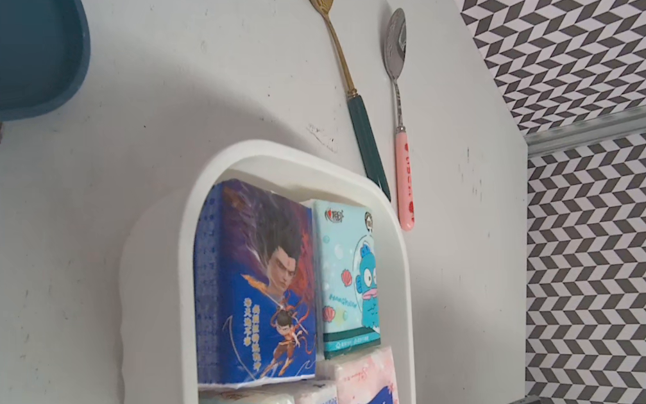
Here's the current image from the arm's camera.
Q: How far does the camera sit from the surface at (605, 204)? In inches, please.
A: 31.3 in
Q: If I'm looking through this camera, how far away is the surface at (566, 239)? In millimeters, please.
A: 809 mm
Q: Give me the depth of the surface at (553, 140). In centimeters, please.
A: 85.6 cm
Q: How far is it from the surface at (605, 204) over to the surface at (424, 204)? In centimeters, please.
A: 51.3 cm
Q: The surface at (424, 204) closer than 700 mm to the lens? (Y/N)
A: Y
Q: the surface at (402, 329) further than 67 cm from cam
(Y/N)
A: N
